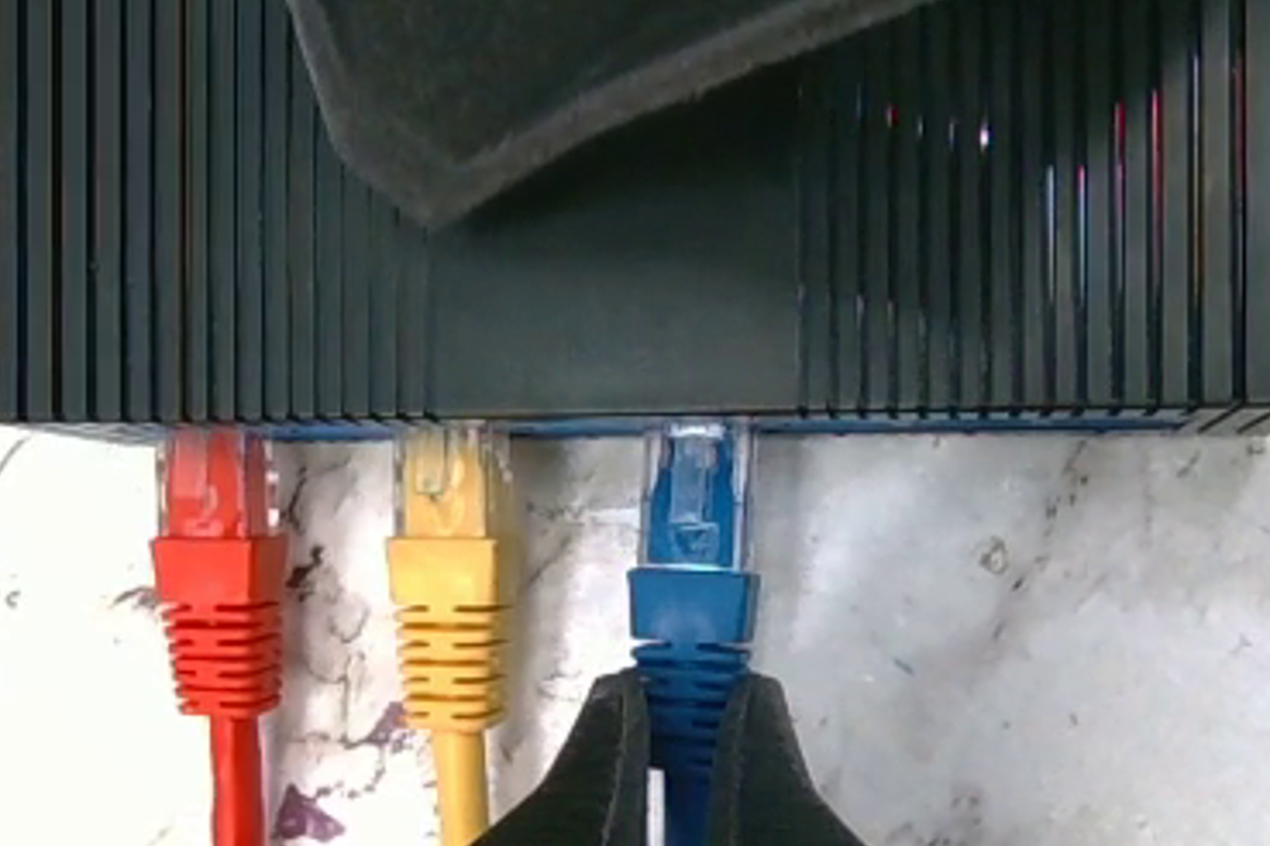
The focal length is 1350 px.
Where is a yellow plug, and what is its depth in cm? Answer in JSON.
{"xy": [452, 490], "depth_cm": 14.9}
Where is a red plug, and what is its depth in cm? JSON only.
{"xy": [221, 548], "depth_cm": 15.5}
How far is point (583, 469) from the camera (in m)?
0.166
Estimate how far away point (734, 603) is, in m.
0.143
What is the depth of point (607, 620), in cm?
16.6
